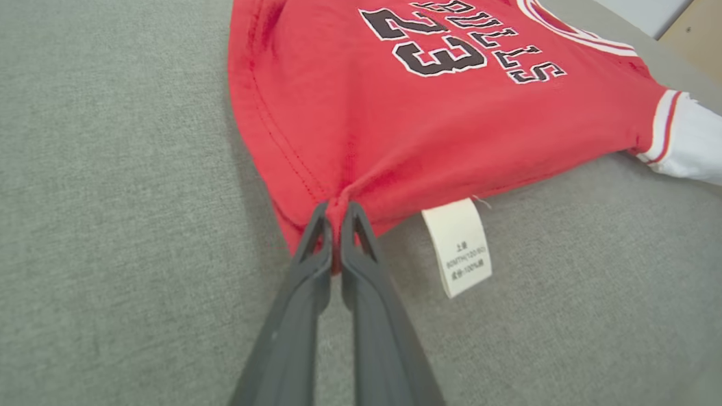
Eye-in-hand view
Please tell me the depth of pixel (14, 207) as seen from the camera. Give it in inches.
4.8 inches

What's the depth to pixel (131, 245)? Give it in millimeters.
127 millimeters

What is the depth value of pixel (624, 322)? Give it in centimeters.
19.2 centimeters

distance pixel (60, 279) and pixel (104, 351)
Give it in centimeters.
3.3 centimeters

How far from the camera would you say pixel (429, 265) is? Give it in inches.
6.4 inches

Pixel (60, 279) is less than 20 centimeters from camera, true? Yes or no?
yes

